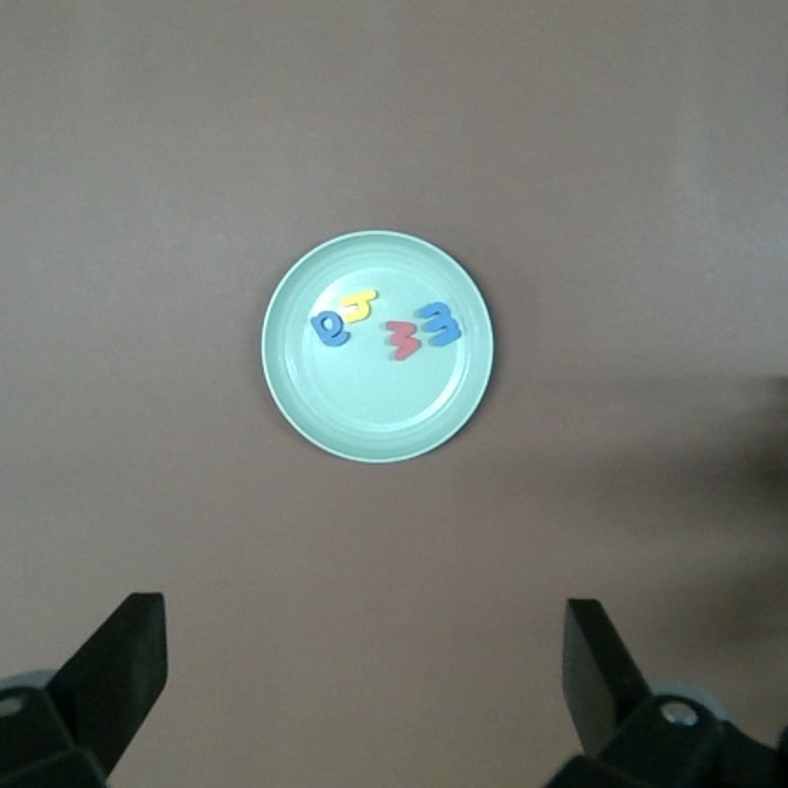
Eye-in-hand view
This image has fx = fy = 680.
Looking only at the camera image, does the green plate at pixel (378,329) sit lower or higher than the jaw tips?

Higher.

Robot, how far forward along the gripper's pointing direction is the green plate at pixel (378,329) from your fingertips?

About 441 mm.

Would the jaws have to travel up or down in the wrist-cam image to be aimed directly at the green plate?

Up.

